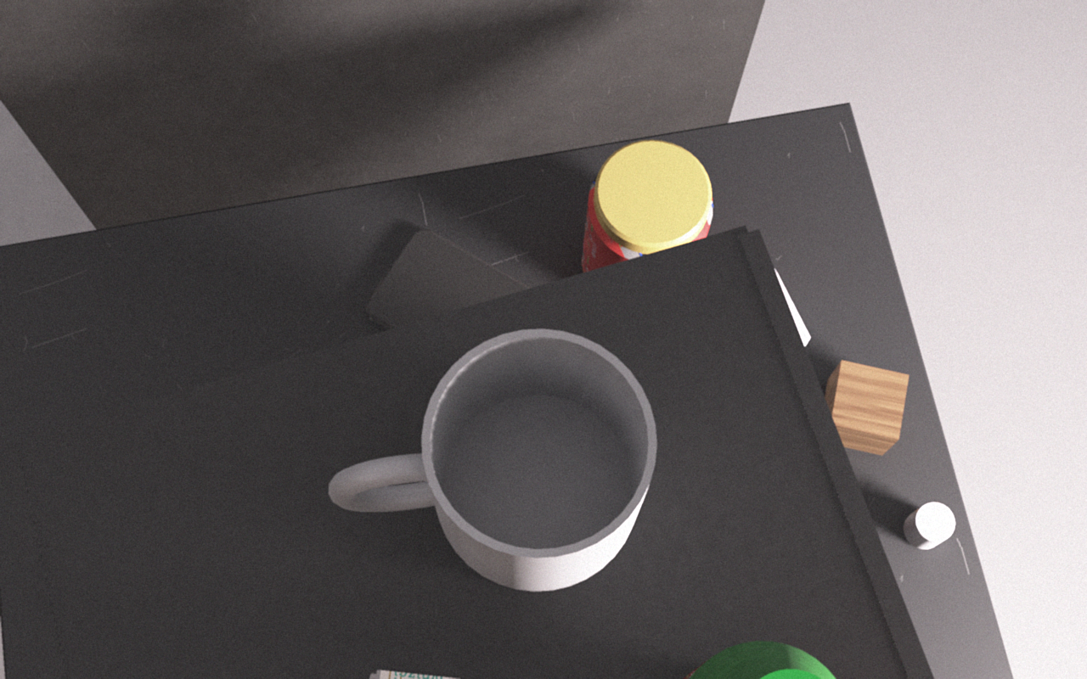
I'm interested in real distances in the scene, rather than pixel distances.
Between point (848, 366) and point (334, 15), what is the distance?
48.4 centimetres

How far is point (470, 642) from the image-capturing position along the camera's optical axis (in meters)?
0.555

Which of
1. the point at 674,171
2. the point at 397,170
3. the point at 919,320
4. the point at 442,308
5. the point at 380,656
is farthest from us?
the point at 919,320

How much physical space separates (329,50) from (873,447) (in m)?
0.538

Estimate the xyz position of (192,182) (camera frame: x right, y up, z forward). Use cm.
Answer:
(-32.2, 14.4, 132.0)

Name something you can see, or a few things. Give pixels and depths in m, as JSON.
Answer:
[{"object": "mug", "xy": [524, 460], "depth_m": 0.573}, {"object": "block", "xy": [866, 406], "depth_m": 0.882}]

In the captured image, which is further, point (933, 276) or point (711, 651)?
point (933, 276)

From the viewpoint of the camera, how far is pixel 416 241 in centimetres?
94.7

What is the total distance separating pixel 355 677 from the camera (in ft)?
1.805

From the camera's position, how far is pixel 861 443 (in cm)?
90.1

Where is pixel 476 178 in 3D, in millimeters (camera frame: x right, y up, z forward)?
(-45, 108, 971)

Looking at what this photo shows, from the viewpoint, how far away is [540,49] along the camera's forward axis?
1209 millimetres

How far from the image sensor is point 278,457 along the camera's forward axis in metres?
0.576

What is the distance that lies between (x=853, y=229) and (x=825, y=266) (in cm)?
3.3

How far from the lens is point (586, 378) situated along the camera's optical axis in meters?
0.541

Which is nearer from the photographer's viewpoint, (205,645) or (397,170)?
(205,645)

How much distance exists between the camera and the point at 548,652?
1.818 feet

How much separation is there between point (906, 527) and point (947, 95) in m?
1.224
